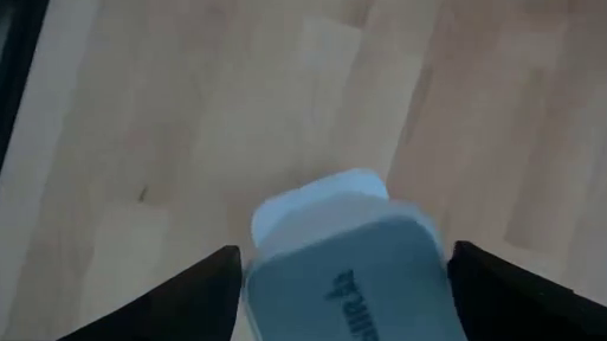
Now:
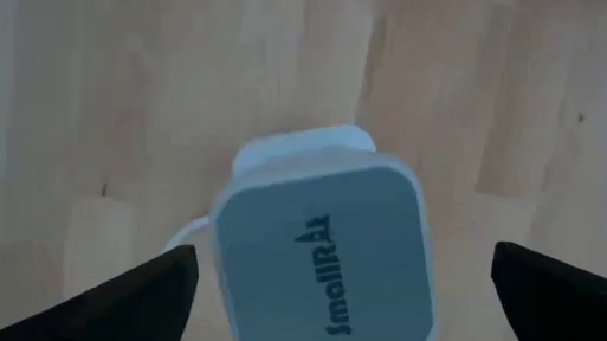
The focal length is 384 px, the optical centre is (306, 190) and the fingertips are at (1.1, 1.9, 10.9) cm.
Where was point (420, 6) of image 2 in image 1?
[466, 62]
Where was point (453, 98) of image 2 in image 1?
[488, 151]
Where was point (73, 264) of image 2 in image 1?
[99, 270]
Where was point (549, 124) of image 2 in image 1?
[581, 186]
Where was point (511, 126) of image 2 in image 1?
[543, 183]
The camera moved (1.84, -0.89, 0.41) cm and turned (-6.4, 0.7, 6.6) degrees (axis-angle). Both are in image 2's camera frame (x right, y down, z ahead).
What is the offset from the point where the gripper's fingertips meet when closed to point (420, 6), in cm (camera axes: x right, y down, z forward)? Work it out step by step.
In image 1: (466, 62)
Lens distortion: small
Without the rotation = (466, 62) rotated by (6.4, -0.7, -6.6) degrees = (449, -5)
Shift in x = 449 − 420 = 29 px
Pixels from centre = 449 − 306 = 143 px
Depth = (focal length × move right − pixels from centre × move ahead) / shift = (384 × 1.84 − 143 × 0.41) / 29 = (706.56 − 58.63) / 29 = 647.93 / 29 = 22.3 cm
Right of the camera = (x − centre x) × depth / focal length = (420 − 306) × 22.3 / 384 = 6.6 cm
Down from the camera = (y − centre y) × depth / focal length = (6 − 190) × 22.3 / 384 = -10.7 cm
Offset = (right, down, depth) − fingertips = (6.6, -10.7, 22.3) − (1.1, 1.9, 10.9) = (5.5, -12.6, 11.4) cm
Between the fingers? no
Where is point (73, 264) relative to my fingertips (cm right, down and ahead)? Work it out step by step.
In image 1: (99, 270)
Lens distortion: small
Without the rotation = (99, 270) rotated by (6.4, -0.7, -6.6) degrees = (105, 250)
Shift in x = 105 − 73 = 32 px
Pixels from centre = 105 − 306 = -201 px
Depth = (focal length × move right − pixels from centre × move ahead) / shift = (384 × 1.84 − (-201) × 0.41) / 32 = (706.56 − (-82.41)) / 32 = 788.97 / 32 = 24.7 cm
Right of the camera ≈ -15.1 cm
Down from the camera ≈ 4.9 cm
Offset = (right, down, depth) − fingertips = (-15.1, 4.9, 24.7) − (1.1, 1.9, 10.9) = (-16.2, 3.0, 13.8) cm
Between the fingers? no
